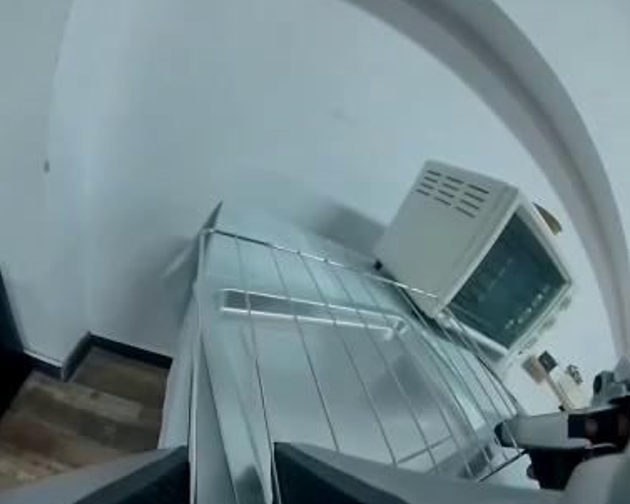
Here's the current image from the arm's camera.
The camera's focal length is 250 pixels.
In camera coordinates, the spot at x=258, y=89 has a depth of 57.6 cm.
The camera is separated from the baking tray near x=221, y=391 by 12.4 cm.
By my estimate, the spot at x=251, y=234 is 42.6 cm from the camera.
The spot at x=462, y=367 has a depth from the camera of 37.7 cm.
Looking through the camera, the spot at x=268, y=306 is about 23.2 cm away.
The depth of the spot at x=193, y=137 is 57.9 cm.
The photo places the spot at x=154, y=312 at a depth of 71.4 cm.
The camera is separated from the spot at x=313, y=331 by 24.9 cm.
